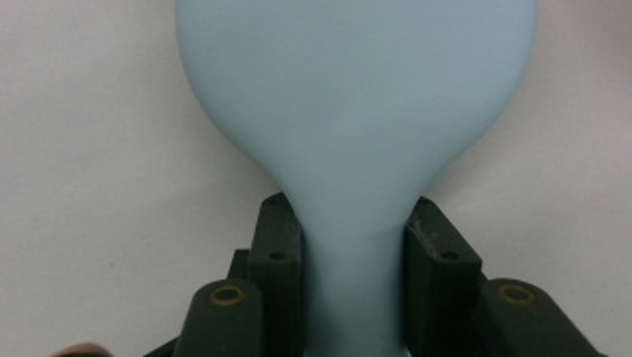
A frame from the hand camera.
- the spot at pixel (90, 137) z distance from camera: 123 mm.
- camera-to-spot at pixel (510, 219) distance: 123 mm.
- the spot at pixel (371, 22) depth: 78 mm.
- viewer distance to the spot at pixel (440, 276): 73 mm.
- lens-to-spot at pixel (417, 24) distance: 79 mm.
